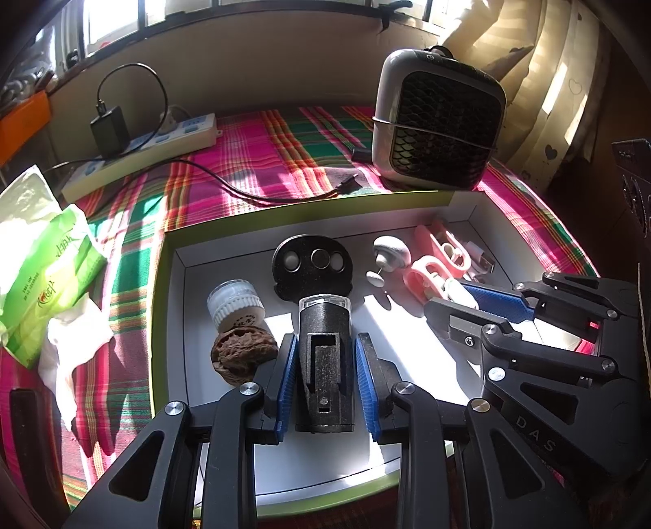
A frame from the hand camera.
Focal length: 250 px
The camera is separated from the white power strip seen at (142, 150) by 22.4 centimetres.
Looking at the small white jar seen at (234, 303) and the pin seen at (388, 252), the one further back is the pin.
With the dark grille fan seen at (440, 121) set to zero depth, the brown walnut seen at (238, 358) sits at -6.2 centimetres.
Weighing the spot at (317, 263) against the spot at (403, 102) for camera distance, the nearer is the spot at (317, 263).
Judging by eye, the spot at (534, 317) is 10.1 centimetres from the camera.
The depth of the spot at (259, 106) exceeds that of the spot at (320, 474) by 27.9 centimetres.
